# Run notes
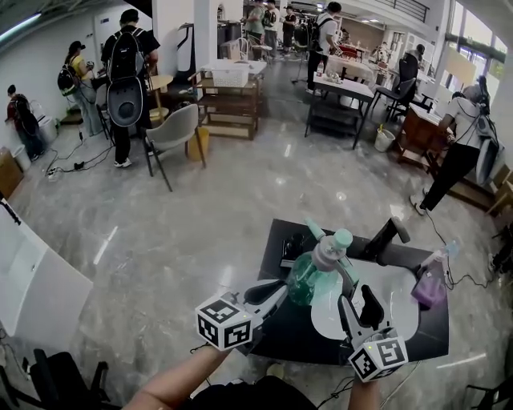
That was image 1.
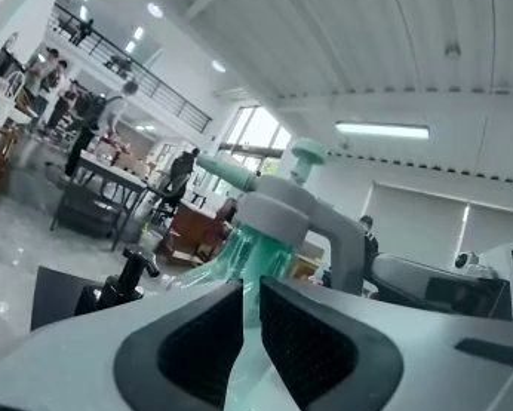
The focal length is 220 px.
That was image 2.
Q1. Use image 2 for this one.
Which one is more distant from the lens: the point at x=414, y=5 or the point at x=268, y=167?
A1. point at x=268, y=167

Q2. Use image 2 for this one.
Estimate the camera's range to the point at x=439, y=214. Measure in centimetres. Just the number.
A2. 324

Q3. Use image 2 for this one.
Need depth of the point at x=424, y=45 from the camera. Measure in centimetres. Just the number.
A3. 139

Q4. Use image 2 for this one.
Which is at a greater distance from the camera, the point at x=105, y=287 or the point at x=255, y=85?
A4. point at x=255, y=85

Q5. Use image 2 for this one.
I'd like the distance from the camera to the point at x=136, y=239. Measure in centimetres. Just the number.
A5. 250

